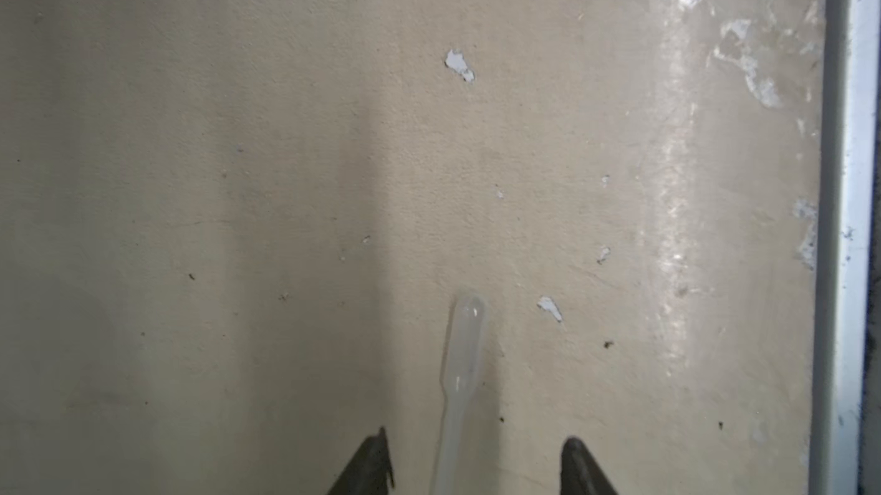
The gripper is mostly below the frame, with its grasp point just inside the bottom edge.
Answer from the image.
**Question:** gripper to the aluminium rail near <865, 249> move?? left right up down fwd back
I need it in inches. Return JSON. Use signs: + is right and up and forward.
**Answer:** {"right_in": 4.8, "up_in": 0.9, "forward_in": 2.0}

